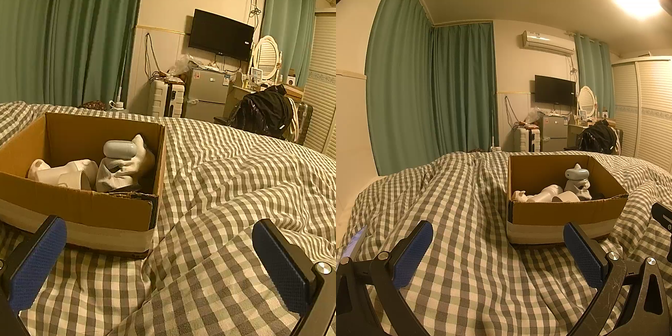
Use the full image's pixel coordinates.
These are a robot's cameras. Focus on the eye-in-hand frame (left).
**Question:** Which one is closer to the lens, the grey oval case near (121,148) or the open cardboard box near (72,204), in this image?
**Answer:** the open cardboard box

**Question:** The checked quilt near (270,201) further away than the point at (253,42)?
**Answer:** nope

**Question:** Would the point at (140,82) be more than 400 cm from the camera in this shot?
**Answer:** nope

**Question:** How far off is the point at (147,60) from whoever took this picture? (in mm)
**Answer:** 2148 mm

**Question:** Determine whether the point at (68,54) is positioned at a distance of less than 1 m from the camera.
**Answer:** nope

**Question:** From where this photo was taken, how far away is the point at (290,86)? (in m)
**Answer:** 2.211 m

